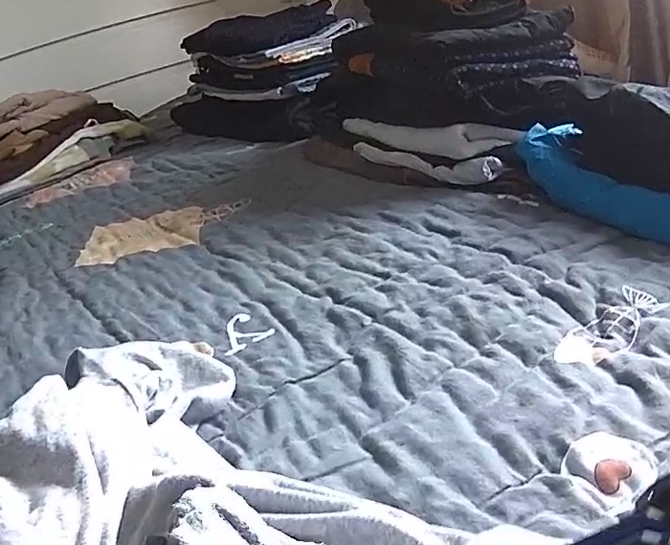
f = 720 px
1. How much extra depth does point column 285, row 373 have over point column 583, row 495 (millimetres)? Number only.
188
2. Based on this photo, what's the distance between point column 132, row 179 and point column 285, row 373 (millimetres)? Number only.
902
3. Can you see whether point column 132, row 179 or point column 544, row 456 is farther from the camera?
point column 132, row 179
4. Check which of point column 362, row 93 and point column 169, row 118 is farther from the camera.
point column 169, row 118
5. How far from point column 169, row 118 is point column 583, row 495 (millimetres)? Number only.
1741
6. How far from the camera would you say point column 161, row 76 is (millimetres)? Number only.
2042
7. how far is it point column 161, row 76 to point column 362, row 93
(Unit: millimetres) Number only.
1118
